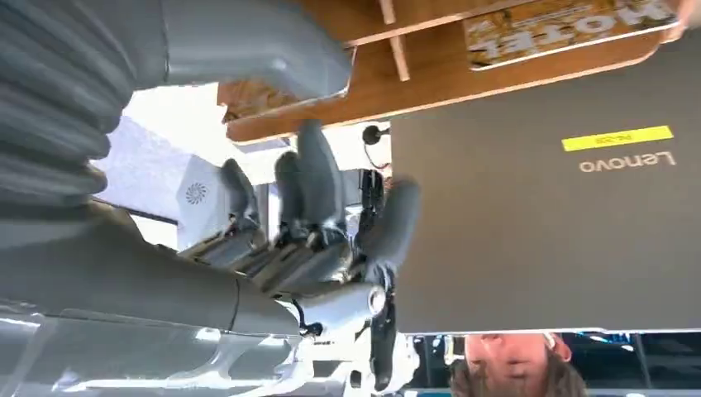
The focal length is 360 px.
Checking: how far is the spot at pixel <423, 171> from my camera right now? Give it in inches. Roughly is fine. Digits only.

12

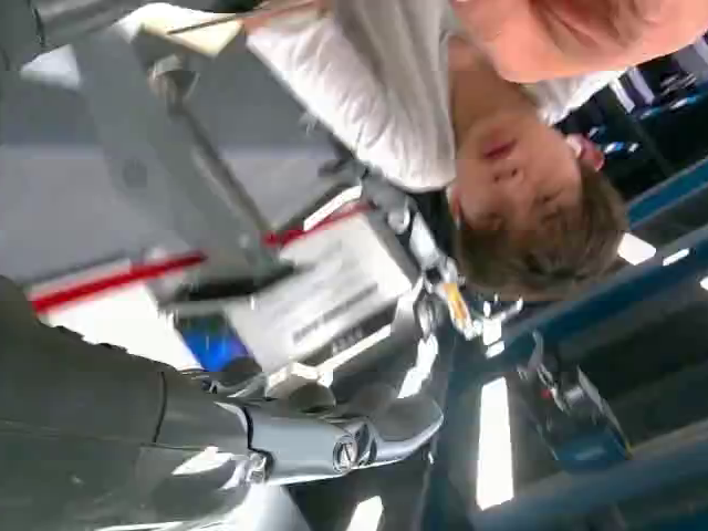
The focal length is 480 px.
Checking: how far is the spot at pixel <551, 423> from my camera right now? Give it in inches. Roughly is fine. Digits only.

84

